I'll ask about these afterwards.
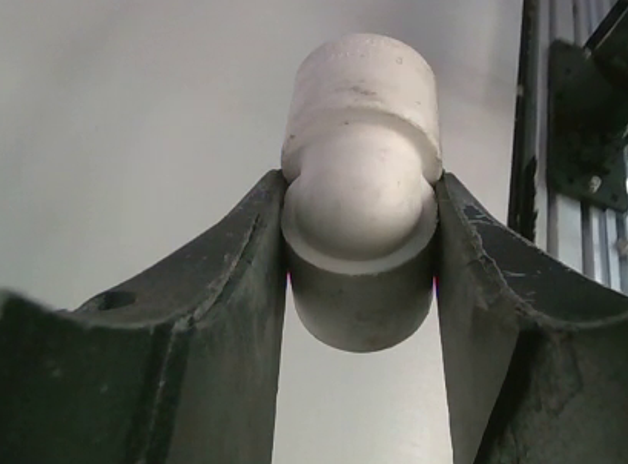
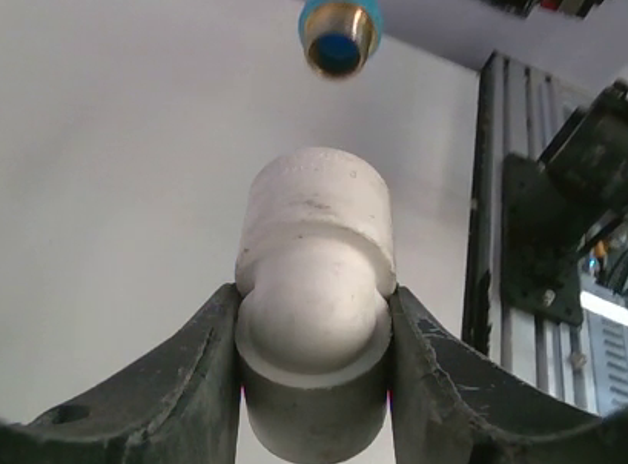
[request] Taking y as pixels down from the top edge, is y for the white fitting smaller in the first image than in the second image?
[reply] yes
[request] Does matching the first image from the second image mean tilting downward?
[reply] yes
